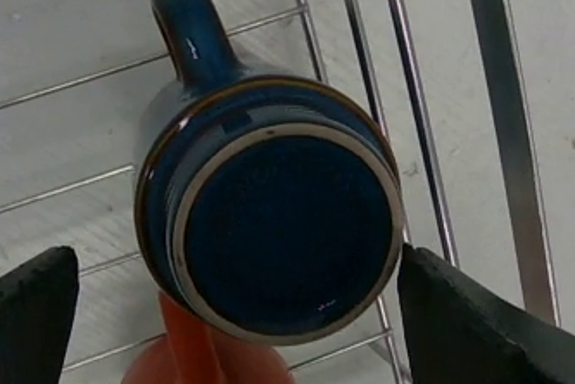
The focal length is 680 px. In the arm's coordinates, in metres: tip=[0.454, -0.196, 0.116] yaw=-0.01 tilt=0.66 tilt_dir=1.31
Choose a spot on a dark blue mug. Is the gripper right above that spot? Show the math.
Dark blue mug: pixel (273, 203)
Going straight down, the gripper lands at: (230, 299)
Offset right in the picture ≈ 0.008 m
Offset up in the picture ≈ 0.022 m
Picture right, in the arm's axes = (cos(yaw), sin(yaw)) = (cos(-0.01), sin(-0.01)) = (1.000, -0.010)
Picture up, in the arm's axes = (-sin(yaw), cos(yaw)) = (0.010, 1.000)
Move = offset right × picture right + offset up × picture up = 0.008 × (1.000, -0.010) + 0.022 × (0.010, 1.000) = (0.008, 0.022) m
Target = tip + move = (0.454, -0.196) + (0.008, 0.022) = (0.462, -0.174) m
Distance to move = √(0.008² + 0.022²) = 0.023 m
Lined up (within 0.02 m)? 0.023 ≥ 0.02, so no
